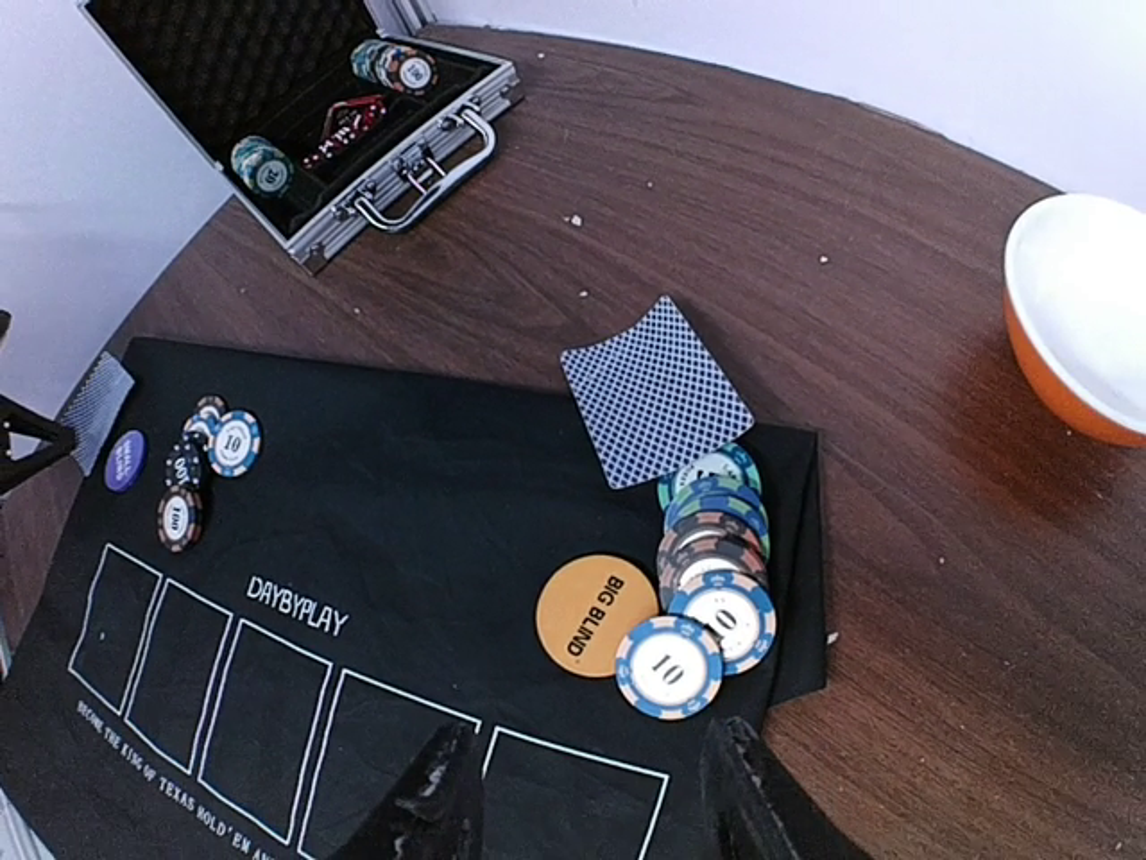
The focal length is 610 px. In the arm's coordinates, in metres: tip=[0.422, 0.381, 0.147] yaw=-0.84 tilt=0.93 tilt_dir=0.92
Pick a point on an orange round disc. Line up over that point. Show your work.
Orange round disc: at (598, 595)
Spot straight below the gripper: (679, 736)
Offset right in the image: about -0.028 m
Offset up in the image: about 0.056 m
Image right, in the arm's axes = (cos(yaw), sin(yaw)) = (cos(-0.84), sin(-0.84)) = (0.667, -0.745)
Image up, in the arm's axes = (-sin(yaw), cos(yaw)) = (0.745, 0.667)
Move = offset right * image right + offset up * image up = -0.028 * (0.667, -0.745) + 0.056 * (0.745, 0.667) = (0.023, 0.058) m
Target = tip + move = (0.422, 0.381) + (0.023, 0.058) = (0.445, 0.439) m
Length of the move = sqrt(0.023^2 + 0.058^2) = 0.062 m
Lined up already (within 0.02 m)? 0.062 >= 0.02, so no
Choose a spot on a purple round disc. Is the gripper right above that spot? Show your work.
Purple round disc: at (129, 452)
Spot straight below the gripper: (679, 736)
Offset right in the image: about -0.363 m
Offset up in the image: about 0.159 m
Image right, in the arm's axes = (cos(yaw), sin(yaw)) = (cos(-0.84), sin(-0.84)) = (0.667, -0.745)
Image up, in the arm's axes = (-sin(yaw), cos(yaw)) = (0.745, 0.667)
Move = offset right * image right + offset up * image up = -0.363 * (0.667, -0.745) + 0.159 * (0.745, 0.667) = (-0.124, 0.376) m
Target = tip + move = (0.422, 0.381) + (-0.124, 0.376) = (0.298, 0.757) m
Length of the move = sqrt((-0.124)^2 + 0.376^2) = 0.396 m
Lined up (within 0.02 m)? 0.396 >= 0.02, so no
